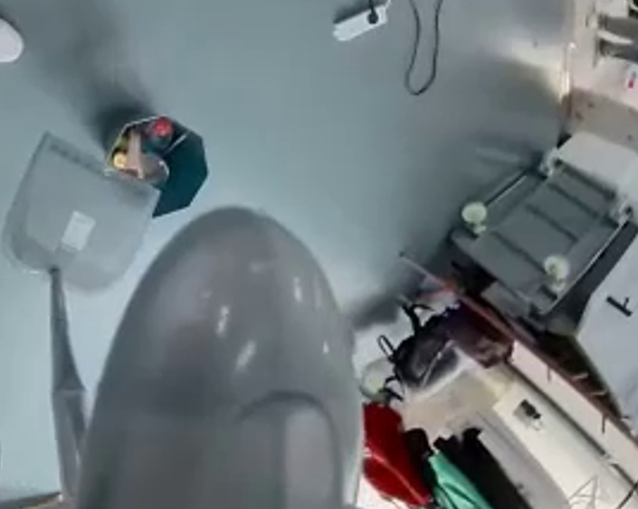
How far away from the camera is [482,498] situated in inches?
51.70

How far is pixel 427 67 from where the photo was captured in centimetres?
141.9

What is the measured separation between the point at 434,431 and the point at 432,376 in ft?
2.192

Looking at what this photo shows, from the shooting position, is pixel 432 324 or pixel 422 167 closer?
pixel 422 167

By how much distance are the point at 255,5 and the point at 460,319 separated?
71.75 inches

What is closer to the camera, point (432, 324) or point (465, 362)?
point (432, 324)

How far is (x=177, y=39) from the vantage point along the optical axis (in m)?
0.851

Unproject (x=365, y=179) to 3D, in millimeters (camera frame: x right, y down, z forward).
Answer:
(190, -301, 1499)

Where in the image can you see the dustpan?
(72, 217)

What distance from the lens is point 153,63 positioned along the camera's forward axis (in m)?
0.841

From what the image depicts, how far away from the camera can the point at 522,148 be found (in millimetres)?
2162

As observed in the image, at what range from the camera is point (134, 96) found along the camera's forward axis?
84.6 centimetres

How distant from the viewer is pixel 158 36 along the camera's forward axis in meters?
0.818

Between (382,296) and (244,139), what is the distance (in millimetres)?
1194

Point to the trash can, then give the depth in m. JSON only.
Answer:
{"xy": [163, 155], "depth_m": 0.866}

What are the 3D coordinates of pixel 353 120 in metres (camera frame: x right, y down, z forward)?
(0.136, -0.485, 1.326)

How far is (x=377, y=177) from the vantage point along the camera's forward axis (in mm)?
1530

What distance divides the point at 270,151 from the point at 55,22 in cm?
72.6

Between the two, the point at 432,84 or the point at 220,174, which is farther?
the point at 432,84
